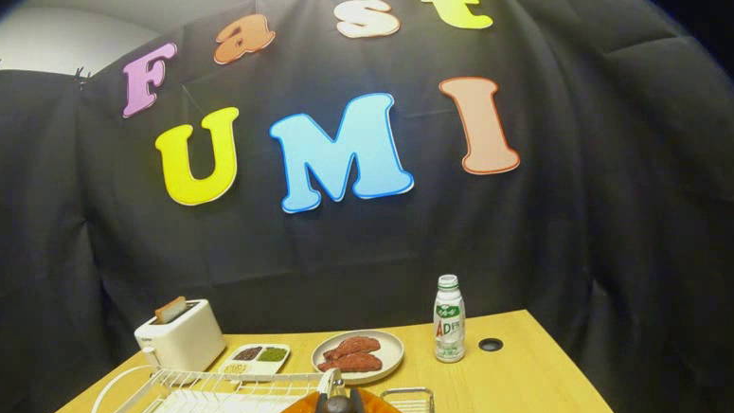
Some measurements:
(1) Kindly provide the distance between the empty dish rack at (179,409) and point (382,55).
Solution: 1.048 meters
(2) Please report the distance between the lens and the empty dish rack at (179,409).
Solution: 0.383 meters
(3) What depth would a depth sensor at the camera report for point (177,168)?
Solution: 0.809 meters
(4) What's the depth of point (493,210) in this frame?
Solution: 0.704 meters
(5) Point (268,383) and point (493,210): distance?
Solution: 0.667 meters
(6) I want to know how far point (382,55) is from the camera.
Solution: 0.744 meters
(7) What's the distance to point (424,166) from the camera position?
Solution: 0.717 meters
